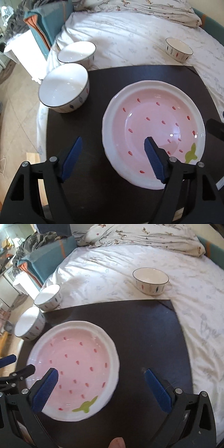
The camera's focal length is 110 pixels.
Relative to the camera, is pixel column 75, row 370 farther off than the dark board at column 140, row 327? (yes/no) No.
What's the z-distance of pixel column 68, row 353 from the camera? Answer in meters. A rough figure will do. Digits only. 0.22
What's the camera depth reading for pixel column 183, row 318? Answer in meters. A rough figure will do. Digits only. 0.23
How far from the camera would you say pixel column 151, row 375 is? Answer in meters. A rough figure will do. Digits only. 0.10
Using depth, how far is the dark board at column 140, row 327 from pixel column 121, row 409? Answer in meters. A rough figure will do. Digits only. 0.18
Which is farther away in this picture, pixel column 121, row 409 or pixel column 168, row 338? pixel column 168, row 338
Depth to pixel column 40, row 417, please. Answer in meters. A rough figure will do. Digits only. 0.15
